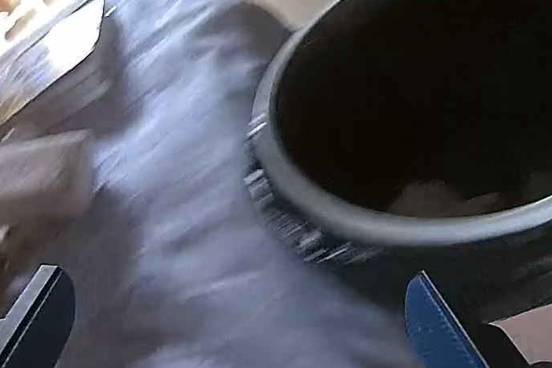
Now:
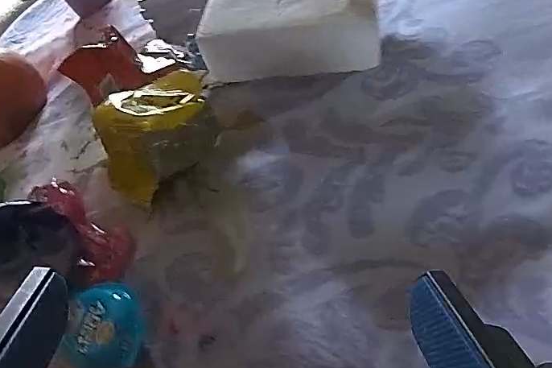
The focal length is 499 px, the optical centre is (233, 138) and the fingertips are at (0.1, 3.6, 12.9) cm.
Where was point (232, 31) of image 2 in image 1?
out of view
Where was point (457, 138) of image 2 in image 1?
[114, 270]
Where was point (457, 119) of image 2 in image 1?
[116, 256]
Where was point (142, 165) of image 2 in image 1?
out of view
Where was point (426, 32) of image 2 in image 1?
[123, 182]
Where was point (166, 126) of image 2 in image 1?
out of view
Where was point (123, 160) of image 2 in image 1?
out of view
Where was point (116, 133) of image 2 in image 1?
out of view
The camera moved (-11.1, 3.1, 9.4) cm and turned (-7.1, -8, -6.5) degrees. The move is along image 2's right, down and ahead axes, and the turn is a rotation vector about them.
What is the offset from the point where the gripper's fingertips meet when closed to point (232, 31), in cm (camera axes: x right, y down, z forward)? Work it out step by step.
Same point in image 1: out of view, so can't triangulate
Depth by eye ≈ 21.8 cm
Right of the camera = (x - centre x) · depth / focal length = (232 - 233) · 21.8 / 499 = 0.0 cm
Down from the camera = (y - centre y) · depth / focal length = (31 - 138) · 21.8 / 499 = -4.7 cm
From the fingertips = (right, down, depth) - fingertips = (0.0, -4.7, 21.8) - (0.1, 3.6, 12.9) = (-0.1, -8.3, 8.9) cm
Between the fingers? no
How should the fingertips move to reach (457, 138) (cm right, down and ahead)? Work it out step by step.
Same point in image 1: (114, 270)
Lens distortion: too large to triangulate
Depth by eye ≈ 16.5 cm
Right of the camera ≈ 8.0 cm
Down from the camera ≈ 0.0 cm
From the fingertips = (right, down, depth) - fingertips = (8.0, 0.0, 16.5) - (0.1, 3.6, 12.9) = (7.9, -3.6, 3.6) cm
Between the fingers? no
